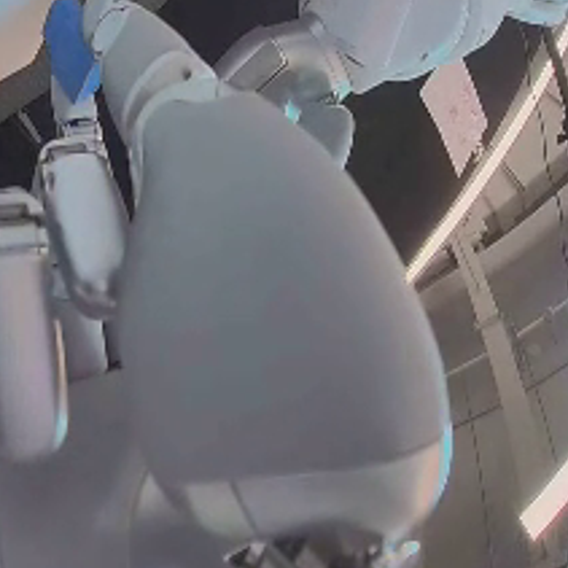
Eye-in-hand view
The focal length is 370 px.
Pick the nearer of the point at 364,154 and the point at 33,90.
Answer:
point at 33,90
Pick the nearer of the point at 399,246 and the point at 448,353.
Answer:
point at 399,246
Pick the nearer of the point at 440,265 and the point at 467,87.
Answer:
point at 467,87
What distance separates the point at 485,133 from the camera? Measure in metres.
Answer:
1.25
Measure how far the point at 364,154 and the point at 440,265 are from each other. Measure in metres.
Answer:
2.55
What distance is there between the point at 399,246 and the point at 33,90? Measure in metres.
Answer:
1.16
